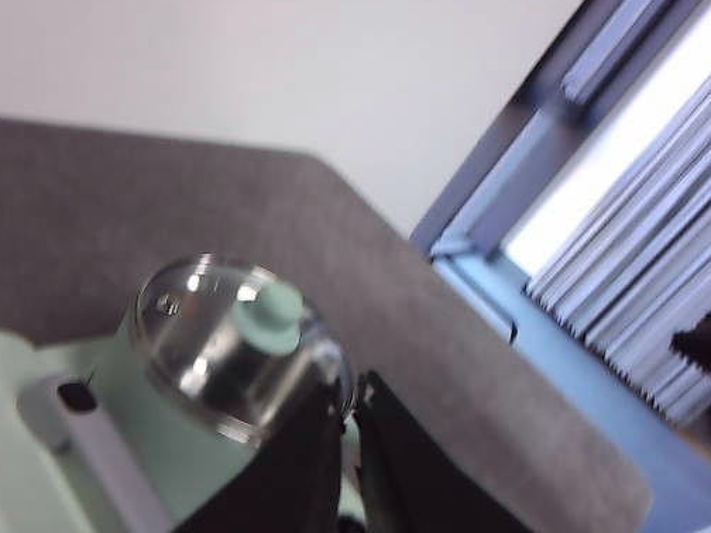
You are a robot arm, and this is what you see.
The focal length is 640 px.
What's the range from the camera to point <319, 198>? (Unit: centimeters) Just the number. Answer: 104.1
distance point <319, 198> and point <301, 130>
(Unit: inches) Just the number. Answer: 5.6
